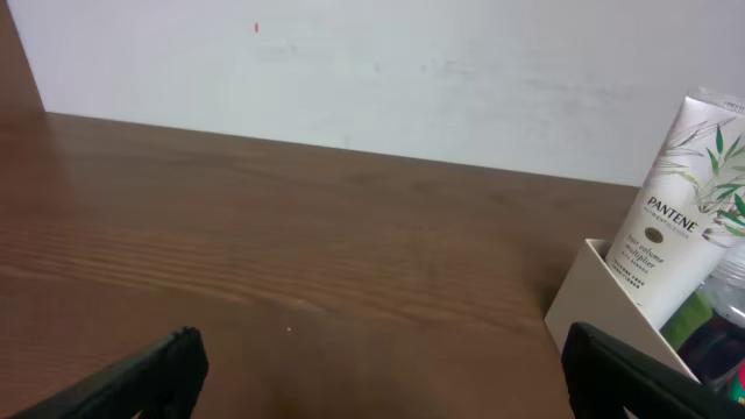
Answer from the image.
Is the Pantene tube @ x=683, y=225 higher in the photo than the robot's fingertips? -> Yes.
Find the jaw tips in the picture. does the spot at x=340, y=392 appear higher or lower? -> Lower.
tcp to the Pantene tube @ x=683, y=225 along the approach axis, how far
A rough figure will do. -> About 5 in.
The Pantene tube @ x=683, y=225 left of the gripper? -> No.
